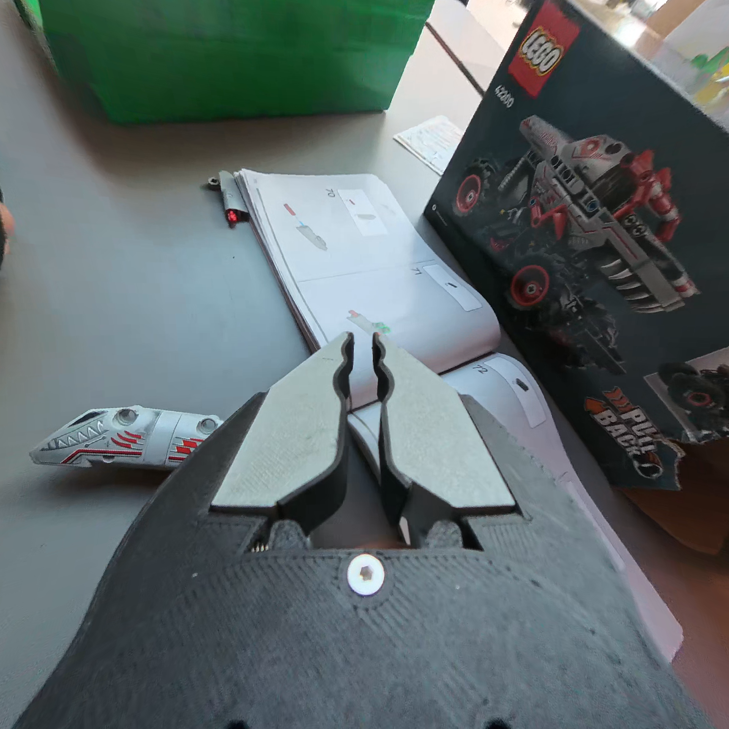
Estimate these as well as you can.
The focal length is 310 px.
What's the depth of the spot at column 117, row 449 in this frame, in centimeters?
The distance from the camera to the spot at column 117, row 449 is 12.3cm.
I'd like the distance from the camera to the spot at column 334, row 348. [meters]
The distance from the camera to the spot at column 334, row 348 is 0.119m.
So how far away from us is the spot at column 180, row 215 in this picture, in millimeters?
Seen from the camera, the spot at column 180, row 215 lies at a depth of 201mm.
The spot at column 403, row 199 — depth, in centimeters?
The z-distance from the camera to the spot at column 403, row 199 is 28.0cm.
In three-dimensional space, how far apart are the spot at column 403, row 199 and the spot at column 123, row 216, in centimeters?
The actual distance between the spot at column 403, row 199 and the spot at column 123, row 216 is close to 21.4cm.
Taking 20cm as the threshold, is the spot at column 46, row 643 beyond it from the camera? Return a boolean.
false
